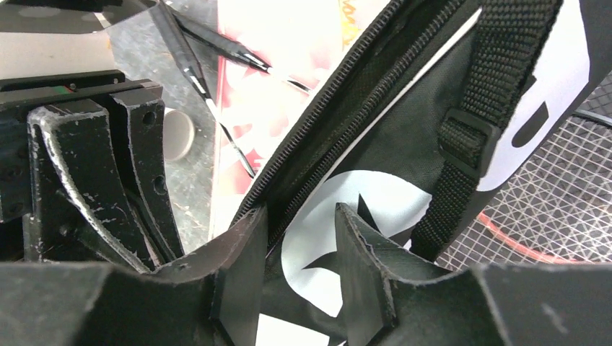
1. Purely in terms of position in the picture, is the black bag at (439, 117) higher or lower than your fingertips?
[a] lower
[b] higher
b
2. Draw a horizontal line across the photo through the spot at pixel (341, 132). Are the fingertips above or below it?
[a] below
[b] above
a
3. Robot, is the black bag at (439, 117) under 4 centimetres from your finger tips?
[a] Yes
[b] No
b
